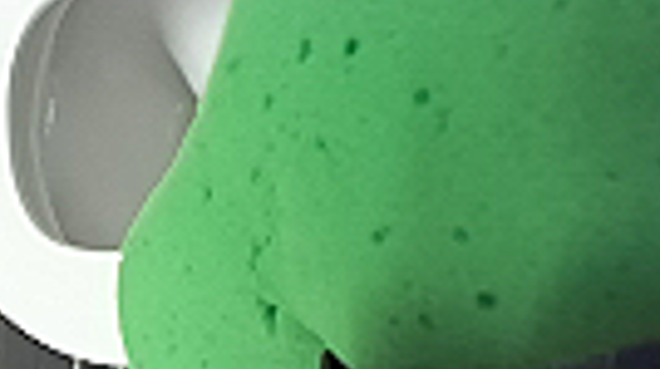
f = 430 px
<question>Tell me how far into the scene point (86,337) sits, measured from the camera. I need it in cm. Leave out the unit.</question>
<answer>34.4</answer>
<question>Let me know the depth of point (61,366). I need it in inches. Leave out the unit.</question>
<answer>30.1</answer>
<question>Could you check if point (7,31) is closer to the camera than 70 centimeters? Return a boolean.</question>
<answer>true</answer>
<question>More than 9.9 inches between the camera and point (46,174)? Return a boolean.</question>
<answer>true</answer>
